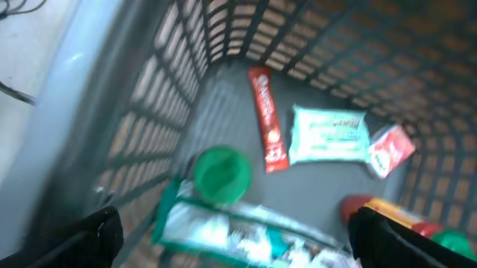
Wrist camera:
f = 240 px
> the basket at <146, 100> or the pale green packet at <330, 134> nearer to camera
The basket is closer to the camera.
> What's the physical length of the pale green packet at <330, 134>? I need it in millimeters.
Roughly 120 millimeters.
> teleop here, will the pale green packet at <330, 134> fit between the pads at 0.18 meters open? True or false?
true
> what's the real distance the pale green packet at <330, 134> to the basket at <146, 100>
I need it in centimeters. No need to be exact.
About 28 centimeters.
